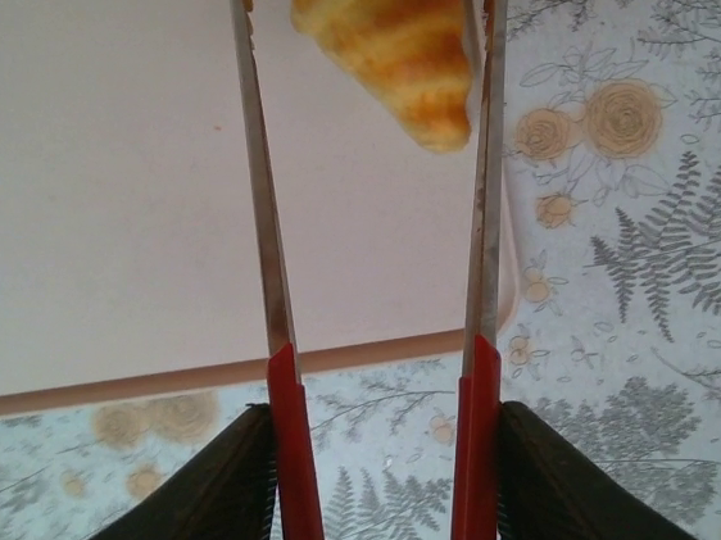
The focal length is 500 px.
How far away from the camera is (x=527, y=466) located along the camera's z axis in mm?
74

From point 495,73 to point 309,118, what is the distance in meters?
0.098

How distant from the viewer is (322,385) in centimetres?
28.4

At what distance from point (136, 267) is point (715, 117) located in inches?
12.52

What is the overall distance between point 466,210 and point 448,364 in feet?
0.278

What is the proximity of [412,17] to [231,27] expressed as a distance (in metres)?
0.105

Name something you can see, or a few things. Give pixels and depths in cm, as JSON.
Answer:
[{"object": "beige rectangular tray", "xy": [105, 141], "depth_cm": 27.7}, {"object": "golden croissant", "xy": [391, 40], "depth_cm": 21.6}]

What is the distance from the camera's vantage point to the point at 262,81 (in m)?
0.264

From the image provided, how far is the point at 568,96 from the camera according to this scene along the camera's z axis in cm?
25.1

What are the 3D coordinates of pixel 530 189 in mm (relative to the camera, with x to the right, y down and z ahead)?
(89, -42, 259)

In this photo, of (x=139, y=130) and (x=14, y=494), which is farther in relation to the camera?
(x=14, y=494)

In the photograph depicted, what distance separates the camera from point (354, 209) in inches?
10.52

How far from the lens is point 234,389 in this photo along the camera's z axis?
0.950 feet

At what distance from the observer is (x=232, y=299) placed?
28.0 cm

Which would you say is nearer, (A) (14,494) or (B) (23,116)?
(B) (23,116)

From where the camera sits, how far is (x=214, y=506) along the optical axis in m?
0.064

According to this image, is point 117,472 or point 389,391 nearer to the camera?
point 389,391

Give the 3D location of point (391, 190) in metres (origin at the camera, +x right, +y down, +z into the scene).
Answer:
(0.017, -0.042, 0.264)
